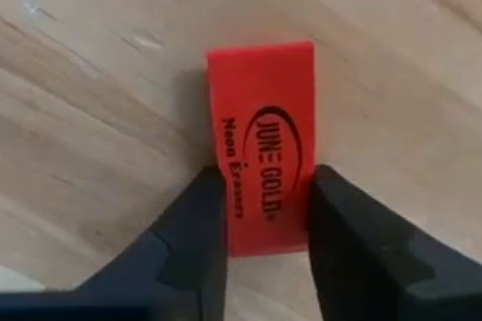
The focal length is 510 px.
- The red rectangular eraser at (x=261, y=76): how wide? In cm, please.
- roughly 1.7 centimeters
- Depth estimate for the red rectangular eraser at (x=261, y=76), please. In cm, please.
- roughly 8.6 centimeters
